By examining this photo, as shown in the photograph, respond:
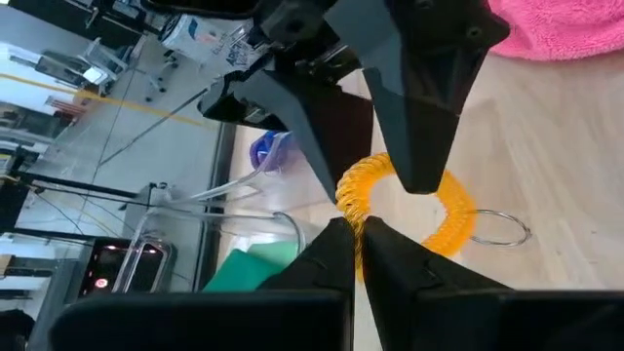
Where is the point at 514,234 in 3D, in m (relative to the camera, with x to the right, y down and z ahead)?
(0.123, 0.035, 0.193)

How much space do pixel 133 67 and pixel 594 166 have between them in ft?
13.839

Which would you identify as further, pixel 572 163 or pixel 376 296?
pixel 572 163

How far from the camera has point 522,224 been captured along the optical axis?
0.628 ft

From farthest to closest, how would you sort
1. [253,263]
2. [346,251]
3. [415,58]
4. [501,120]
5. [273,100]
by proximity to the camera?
[253,263] > [501,120] > [273,100] > [415,58] > [346,251]

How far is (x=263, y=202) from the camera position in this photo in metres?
0.405

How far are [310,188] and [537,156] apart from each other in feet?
0.697

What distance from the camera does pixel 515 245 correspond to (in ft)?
0.626

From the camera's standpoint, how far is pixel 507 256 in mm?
192

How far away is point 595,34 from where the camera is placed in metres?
0.180

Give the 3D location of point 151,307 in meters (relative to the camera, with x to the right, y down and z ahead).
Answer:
(-0.017, 0.014, 0.033)

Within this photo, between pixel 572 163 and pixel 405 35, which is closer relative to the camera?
pixel 405 35

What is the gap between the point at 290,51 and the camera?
0.146 m

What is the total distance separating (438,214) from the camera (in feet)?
0.791

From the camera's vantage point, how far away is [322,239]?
0.085 m

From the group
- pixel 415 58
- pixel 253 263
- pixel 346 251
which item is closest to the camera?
pixel 346 251

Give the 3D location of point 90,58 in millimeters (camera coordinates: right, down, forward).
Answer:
(-2394, -1280, 3328)

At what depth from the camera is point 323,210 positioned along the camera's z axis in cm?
32.6

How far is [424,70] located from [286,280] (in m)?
0.084

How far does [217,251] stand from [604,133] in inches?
17.15

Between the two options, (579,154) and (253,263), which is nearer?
(579,154)

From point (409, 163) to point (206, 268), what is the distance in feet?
1.353
